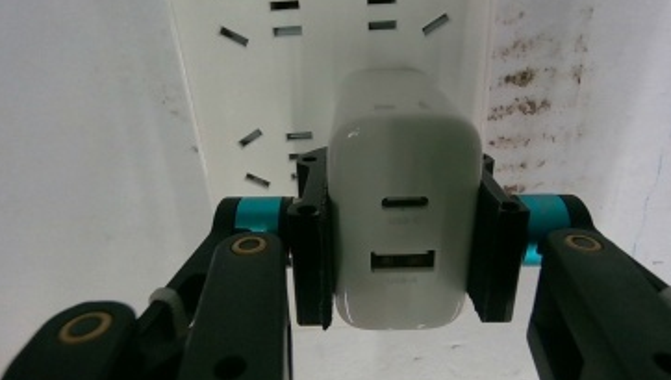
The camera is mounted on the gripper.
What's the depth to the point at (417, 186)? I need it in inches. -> 3.2 inches
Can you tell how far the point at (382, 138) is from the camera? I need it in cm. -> 7.7 centimeters
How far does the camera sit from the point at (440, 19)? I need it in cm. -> 10.4 centimeters
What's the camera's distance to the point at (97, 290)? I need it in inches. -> 7.0 inches
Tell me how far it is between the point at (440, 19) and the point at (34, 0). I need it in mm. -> 125 millimeters
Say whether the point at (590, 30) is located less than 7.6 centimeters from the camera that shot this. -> No
